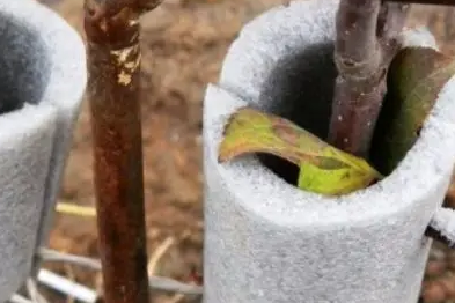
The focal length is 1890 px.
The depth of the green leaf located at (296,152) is 405 mm.
